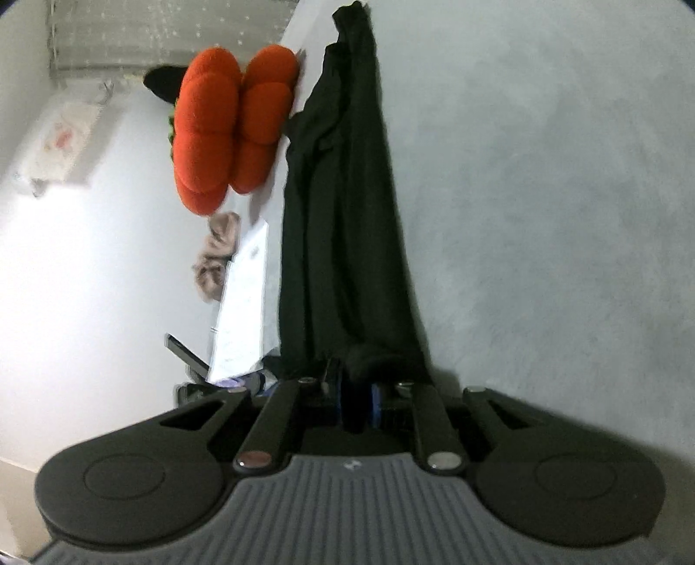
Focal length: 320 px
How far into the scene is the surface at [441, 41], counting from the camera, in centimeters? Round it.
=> Looks like 15 cm.
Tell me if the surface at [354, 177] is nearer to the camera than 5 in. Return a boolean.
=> false
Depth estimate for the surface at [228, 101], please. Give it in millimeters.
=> Somewhere near 486 mm.
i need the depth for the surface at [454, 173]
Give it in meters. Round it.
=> Roughly 0.14 m from the viewpoint.
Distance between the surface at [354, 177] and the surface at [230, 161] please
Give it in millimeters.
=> Approximately 449 mm.
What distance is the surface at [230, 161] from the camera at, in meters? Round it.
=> I'd estimate 0.56 m.
